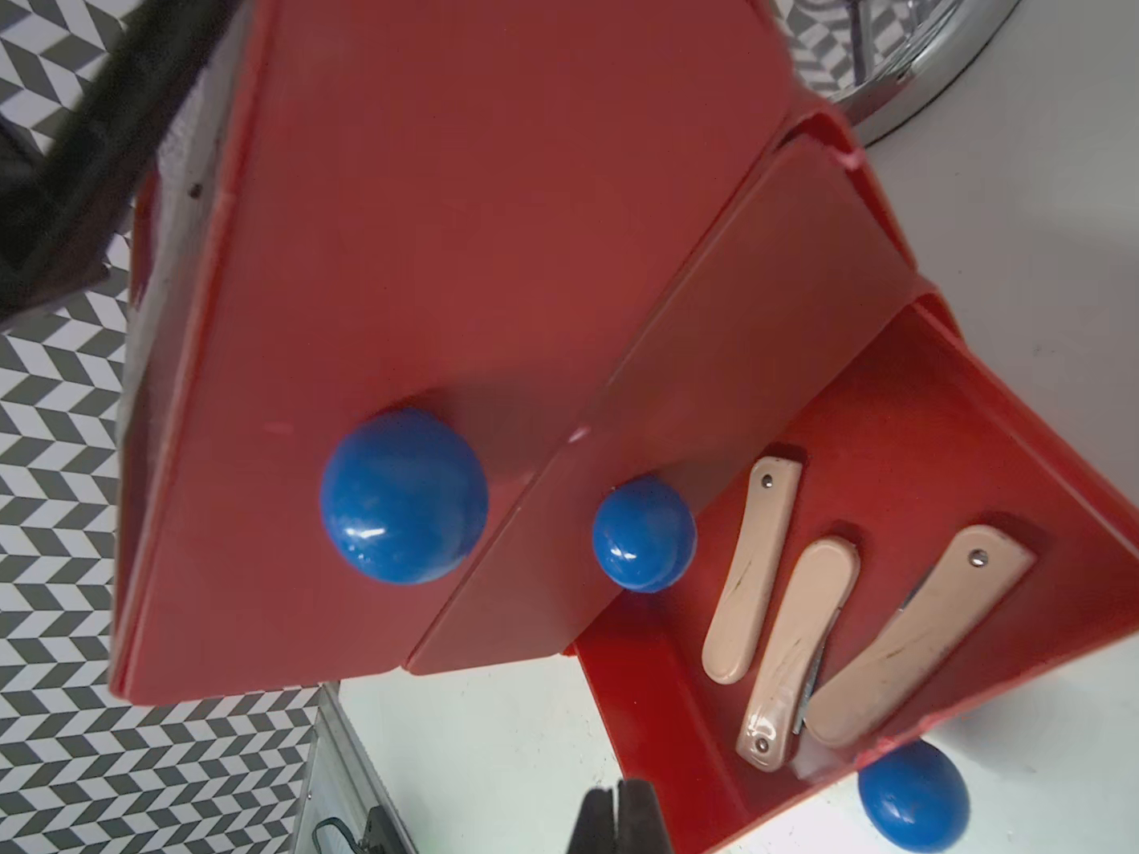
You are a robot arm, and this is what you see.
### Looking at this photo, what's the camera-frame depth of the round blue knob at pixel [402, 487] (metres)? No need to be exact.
The depth of the round blue knob at pixel [402, 487] is 0.10 m.

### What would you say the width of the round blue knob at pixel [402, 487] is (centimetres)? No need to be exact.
The width of the round blue knob at pixel [402, 487] is 3 cm.

